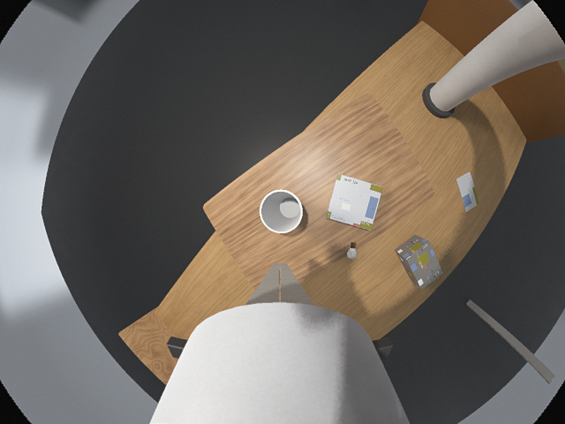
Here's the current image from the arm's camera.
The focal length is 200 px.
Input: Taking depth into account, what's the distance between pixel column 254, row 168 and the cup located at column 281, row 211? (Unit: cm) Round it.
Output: 11cm
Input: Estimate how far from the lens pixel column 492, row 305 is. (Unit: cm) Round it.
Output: 104cm
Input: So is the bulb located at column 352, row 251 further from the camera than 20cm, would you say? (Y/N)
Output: Y
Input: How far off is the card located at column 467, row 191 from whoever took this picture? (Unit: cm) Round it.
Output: 35cm
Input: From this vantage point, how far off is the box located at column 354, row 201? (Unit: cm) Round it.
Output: 39cm
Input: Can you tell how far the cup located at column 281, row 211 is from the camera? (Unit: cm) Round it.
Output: 43cm
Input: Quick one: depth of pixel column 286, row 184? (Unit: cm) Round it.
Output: 43cm
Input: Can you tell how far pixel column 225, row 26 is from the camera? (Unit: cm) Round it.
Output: 128cm
